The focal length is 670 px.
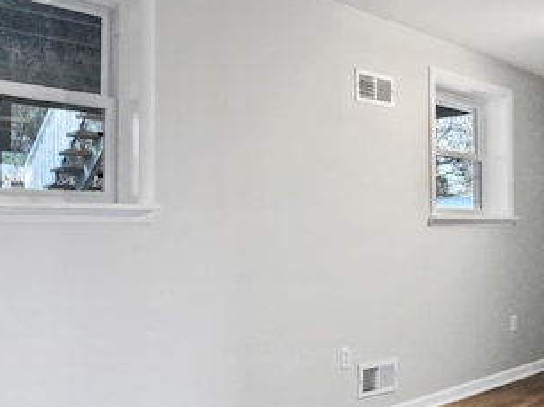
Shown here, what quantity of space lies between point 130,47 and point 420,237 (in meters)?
2.19

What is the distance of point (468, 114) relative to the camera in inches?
201

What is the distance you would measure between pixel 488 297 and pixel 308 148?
6.77 ft

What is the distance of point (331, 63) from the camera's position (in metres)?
3.86

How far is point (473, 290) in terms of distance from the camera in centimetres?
472

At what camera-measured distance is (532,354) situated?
5250 millimetres

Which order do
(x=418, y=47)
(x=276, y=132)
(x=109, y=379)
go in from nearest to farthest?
1. (x=109, y=379)
2. (x=276, y=132)
3. (x=418, y=47)

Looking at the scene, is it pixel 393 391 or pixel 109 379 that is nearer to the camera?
pixel 109 379

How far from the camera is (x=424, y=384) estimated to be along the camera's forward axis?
4.32 metres

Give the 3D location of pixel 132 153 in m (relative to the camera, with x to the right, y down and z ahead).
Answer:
(-0.60, -0.22, 3.12)

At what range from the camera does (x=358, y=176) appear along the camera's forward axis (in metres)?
3.98

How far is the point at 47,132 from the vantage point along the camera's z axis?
303 cm

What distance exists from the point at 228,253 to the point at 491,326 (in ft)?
8.11

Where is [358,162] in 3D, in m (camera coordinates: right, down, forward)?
(0.52, -0.24, 3.98)

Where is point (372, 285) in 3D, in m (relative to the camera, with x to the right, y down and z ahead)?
(0.61, 0.50, 4.02)

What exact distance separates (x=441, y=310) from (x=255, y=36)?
2230 millimetres

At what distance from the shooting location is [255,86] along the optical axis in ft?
11.5

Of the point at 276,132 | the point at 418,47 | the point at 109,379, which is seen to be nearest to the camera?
the point at 109,379

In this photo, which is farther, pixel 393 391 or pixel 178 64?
pixel 393 391

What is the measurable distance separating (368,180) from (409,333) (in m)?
1.04

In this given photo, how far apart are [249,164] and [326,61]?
83 cm

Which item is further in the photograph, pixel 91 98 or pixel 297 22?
pixel 297 22

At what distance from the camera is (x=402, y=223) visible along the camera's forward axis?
421 cm
